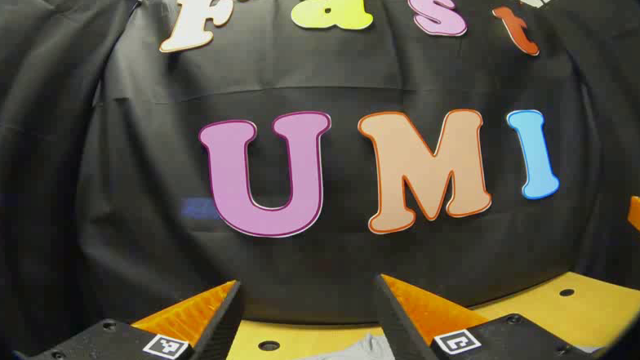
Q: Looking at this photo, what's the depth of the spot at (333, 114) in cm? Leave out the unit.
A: 60.2
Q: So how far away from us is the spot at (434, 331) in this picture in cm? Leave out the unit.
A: 8.1
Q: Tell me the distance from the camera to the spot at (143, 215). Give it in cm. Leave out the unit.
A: 58.5
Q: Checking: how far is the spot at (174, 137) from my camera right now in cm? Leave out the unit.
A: 61.2
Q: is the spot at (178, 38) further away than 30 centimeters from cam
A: Yes.
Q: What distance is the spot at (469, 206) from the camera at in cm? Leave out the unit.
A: 57.3
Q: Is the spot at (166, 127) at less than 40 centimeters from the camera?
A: No.
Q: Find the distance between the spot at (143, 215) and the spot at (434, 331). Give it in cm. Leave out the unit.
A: 72.7
